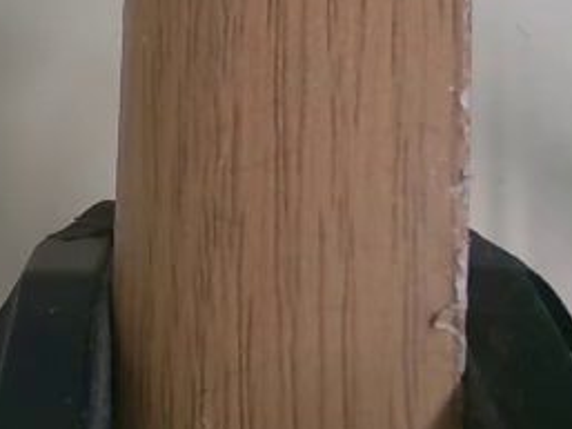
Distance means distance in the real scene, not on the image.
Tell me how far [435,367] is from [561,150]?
0.34 m

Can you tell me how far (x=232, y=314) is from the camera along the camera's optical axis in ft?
0.23

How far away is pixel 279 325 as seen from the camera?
72mm

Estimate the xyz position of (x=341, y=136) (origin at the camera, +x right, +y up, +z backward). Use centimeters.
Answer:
(0.4, 0.6, -7.3)

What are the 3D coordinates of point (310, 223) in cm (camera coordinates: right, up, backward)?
(0.2, -0.1, -7.2)

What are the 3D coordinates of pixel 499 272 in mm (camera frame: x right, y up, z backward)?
(19, -5, -84)

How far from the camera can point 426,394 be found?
0.07m

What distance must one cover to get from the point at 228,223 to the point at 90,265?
17mm

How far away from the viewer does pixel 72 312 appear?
7.4 centimetres

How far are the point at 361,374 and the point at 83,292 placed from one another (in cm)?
2.5

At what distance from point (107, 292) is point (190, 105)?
0.02 metres

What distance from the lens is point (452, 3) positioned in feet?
0.25

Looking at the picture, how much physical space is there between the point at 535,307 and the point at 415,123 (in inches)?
0.76

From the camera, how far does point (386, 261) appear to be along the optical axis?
0.07m

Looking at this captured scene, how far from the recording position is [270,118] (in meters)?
0.07

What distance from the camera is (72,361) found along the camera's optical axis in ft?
0.22

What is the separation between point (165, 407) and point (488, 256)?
0.113 ft

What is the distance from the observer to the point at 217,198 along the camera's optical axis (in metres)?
0.07
